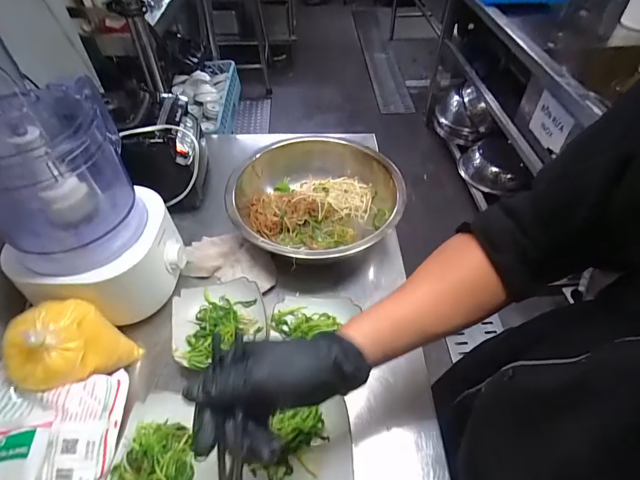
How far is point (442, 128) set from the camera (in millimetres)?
2421

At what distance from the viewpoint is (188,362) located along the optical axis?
50.5 cm

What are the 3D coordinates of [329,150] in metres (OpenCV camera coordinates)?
(0.020, -0.182, 0.750)

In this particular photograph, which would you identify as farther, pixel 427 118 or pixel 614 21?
pixel 427 118

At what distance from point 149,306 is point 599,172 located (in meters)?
0.578

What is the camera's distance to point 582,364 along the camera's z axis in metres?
0.266

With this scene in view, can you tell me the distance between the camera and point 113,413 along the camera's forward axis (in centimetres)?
46.2

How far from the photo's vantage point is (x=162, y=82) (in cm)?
87.5

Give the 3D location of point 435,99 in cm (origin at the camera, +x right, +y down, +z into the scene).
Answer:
(73.7, -89.3, 234.7)

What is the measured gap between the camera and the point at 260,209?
0.696m

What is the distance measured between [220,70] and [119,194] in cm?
110.1

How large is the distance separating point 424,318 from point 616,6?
232.4 centimetres

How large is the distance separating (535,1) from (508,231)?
2.094 metres

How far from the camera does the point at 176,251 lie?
575 mm

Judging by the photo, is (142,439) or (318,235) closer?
(142,439)

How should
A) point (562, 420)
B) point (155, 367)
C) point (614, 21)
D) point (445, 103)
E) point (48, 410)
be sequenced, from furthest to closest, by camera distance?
1. point (445, 103)
2. point (614, 21)
3. point (155, 367)
4. point (48, 410)
5. point (562, 420)

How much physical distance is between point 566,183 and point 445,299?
0.141 metres

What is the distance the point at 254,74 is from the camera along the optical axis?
2585 mm

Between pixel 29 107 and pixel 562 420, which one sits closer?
pixel 562 420

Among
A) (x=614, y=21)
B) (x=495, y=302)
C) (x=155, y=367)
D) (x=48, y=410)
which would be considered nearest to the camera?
(x=495, y=302)

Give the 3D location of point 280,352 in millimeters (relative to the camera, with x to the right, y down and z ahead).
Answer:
(-33, 95, 309)

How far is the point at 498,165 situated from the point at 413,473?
1.837 metres

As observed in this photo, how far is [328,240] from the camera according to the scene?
0.661 metres
